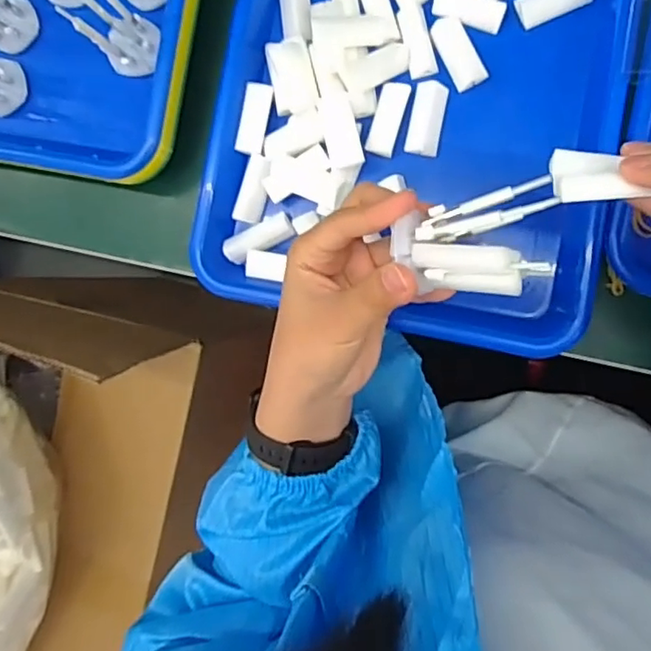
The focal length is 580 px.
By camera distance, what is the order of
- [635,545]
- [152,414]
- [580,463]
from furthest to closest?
[152,414] → [580,463] → [635,545]

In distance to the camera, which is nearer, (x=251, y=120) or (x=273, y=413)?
(x=273, y=413)

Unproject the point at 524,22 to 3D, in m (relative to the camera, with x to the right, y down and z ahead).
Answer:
(0.129, -0.196, 0.343)

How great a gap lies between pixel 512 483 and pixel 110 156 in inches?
12.89

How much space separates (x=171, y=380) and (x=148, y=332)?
6.3 cm

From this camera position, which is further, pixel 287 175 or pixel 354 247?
pixel 287 175

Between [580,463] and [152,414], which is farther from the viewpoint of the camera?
[152,414]

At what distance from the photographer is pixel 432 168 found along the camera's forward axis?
1.191 ft

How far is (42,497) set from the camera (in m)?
0.639

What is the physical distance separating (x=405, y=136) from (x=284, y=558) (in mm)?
261

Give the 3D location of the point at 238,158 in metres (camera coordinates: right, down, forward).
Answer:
(-0.057, -0.113, 0.379)

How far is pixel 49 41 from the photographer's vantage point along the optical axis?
396 mm

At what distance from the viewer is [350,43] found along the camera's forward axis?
34.6 centimetres

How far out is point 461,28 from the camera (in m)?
0.347

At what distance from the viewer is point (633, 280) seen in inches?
12.93

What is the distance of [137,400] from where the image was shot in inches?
25.72

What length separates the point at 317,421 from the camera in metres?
0.336

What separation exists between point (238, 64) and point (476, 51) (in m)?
0.155

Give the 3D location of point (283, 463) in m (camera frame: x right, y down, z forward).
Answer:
(-0.021, 0.071, 0.337)

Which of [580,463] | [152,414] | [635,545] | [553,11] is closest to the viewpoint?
[635,545]

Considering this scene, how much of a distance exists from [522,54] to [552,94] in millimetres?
33

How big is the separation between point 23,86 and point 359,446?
12.93 inches

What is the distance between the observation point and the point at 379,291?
0.262 metres
